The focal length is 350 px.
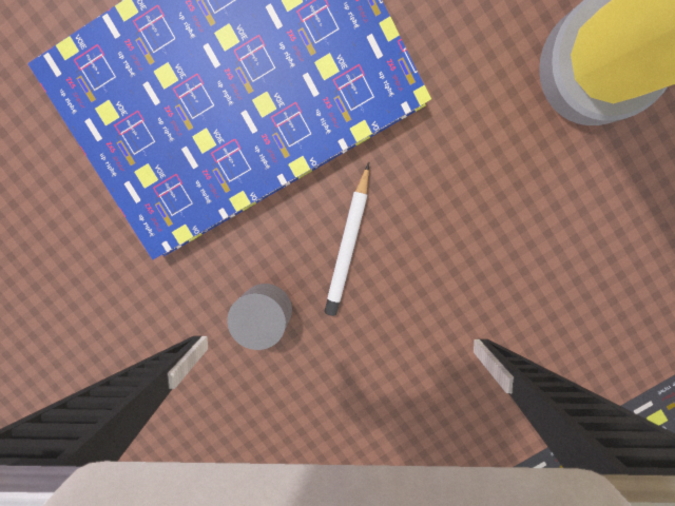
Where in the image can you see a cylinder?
[259,316]

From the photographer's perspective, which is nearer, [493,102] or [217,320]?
[493,102]

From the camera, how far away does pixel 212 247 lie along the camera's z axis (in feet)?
0.98

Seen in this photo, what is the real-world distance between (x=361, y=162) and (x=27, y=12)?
0.927ft

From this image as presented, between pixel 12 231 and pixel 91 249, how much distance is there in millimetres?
68

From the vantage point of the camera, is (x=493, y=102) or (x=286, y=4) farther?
(x=493, y=102)

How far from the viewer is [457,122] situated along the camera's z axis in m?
0.28

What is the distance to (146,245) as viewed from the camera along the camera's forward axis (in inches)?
11.01

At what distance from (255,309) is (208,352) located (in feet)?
0.26

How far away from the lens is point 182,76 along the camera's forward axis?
26.0 centimetres

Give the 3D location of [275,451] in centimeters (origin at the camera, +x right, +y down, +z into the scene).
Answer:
(-5.7, 18.2, 32.5)

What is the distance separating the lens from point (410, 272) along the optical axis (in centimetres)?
29.7

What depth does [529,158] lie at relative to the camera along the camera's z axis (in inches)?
11.10

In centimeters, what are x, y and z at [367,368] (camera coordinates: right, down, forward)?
(2.6, 10.1, 31.1)

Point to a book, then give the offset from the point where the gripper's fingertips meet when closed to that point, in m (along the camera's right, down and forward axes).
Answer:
(224, 101), offset (-0.085, -0.146, 0.132)

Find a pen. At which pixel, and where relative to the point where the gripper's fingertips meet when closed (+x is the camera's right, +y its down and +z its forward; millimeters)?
(347, 245), offset (7, -40, 154)

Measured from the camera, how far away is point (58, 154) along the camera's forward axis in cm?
28.9

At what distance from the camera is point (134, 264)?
0.30 meters

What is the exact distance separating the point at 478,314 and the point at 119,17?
35.9 cm

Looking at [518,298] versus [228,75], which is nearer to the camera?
[228,75]
